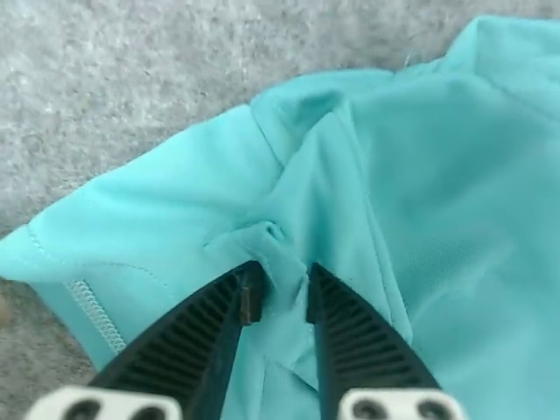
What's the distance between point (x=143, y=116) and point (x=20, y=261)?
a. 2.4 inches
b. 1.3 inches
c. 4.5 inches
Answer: a
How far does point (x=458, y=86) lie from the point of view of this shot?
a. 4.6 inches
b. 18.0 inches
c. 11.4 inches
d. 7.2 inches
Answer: a
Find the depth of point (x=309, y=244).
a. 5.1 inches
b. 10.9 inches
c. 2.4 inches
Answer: a
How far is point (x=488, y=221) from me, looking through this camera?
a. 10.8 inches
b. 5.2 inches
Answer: b
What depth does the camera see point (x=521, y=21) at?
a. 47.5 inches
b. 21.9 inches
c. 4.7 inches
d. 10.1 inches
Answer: c
